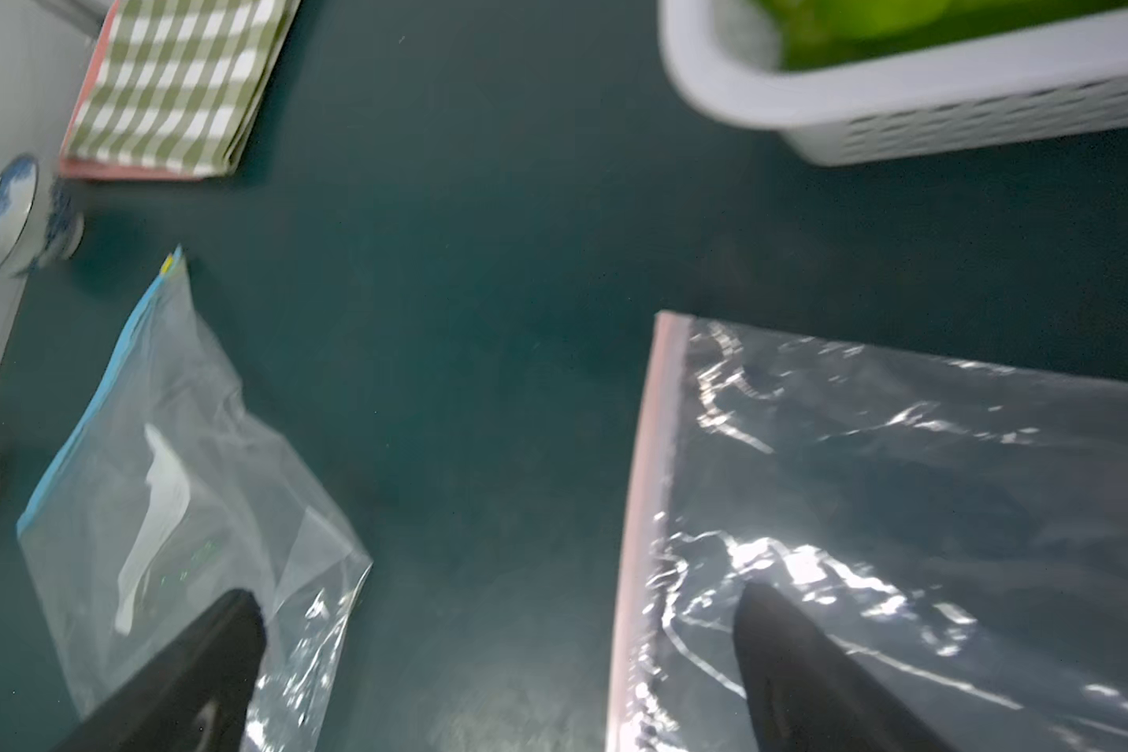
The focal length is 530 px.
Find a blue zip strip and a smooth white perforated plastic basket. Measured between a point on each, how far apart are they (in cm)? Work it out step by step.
Blue zip strip: at (172, 268), depth ≈ 45.7 cm
Smooth white perforated plastic basket: at (870, 101), depth ≈ 14.1 cm
Difference in the image plane ≈ 37.8 cm
Depth difference = 45.7 - 14.1 = 31.6 cm
Total distance = √(difference in the image plane² + depth difference²) = √(37.8² + 31.6²) = 49.3 cm
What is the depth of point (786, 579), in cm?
20.3
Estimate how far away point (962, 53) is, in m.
0.134
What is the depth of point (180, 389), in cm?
41.4
